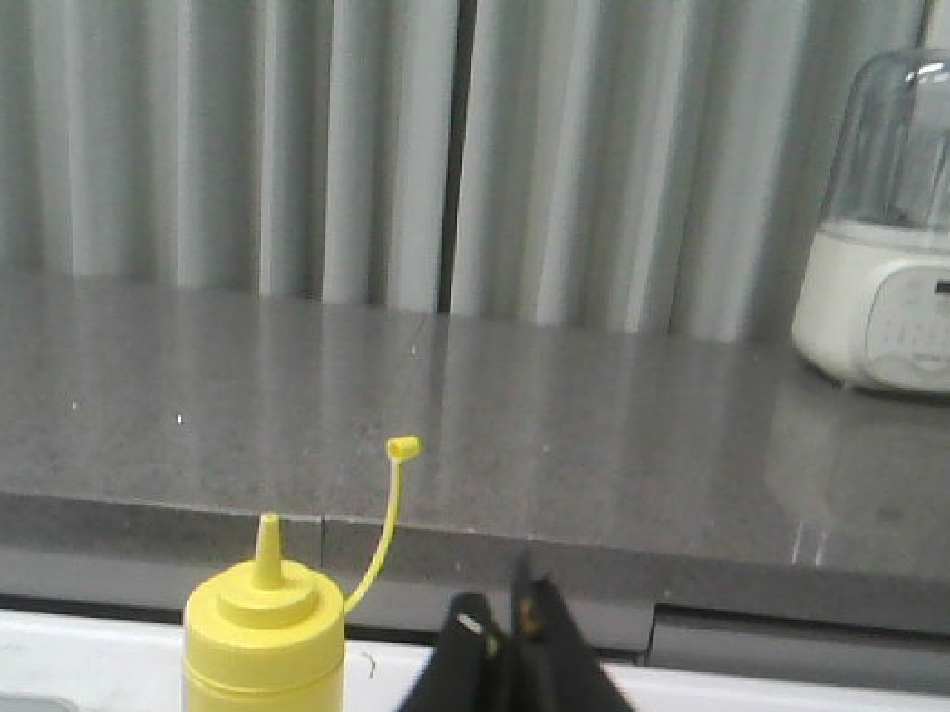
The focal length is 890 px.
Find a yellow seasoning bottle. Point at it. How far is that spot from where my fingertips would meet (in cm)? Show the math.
Where the fingertips would meet: at (514, 658), depth ≈ 11.7 cm
Yellow seasoning bottle: at (265, 620), depth ≈ 33.6 cm
Ahead = object depth - fingertip depth = 33.6 - 11.7 = 21.9 cm
Right of the fingertips ≈ -8.8 cm
Down from the fingertips ≈ 4.6 cm
Straight-line distance = sqrt(ahead^2 + right^2 + down^2) = sqrt(21.9^2 + (-8.8)^2 + 4.6^2) = 24.0 cm
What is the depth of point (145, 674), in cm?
55.9
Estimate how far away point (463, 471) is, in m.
0.668
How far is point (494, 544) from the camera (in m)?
0.579
